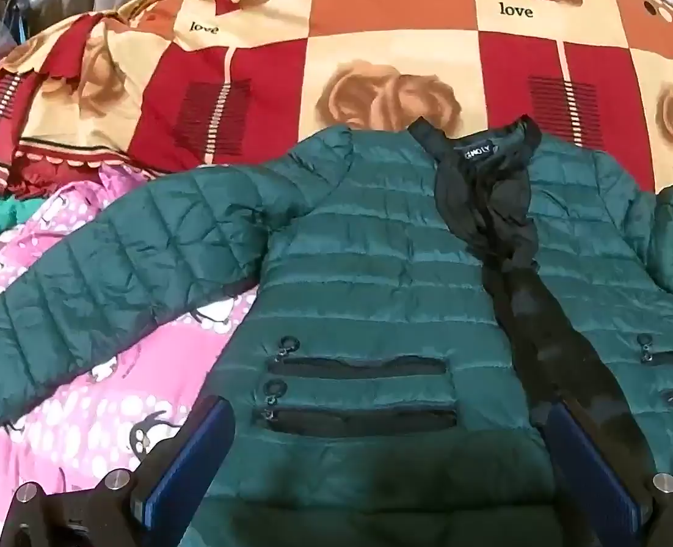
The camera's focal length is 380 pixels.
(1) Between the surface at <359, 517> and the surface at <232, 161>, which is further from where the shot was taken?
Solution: The surface at <232, 161>.
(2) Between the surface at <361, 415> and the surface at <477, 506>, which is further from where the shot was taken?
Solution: The surface at <361, 415>.
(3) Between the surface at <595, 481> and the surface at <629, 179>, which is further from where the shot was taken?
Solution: The surface at <629, 179>.
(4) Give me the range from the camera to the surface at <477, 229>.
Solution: 37.2 centimetres.
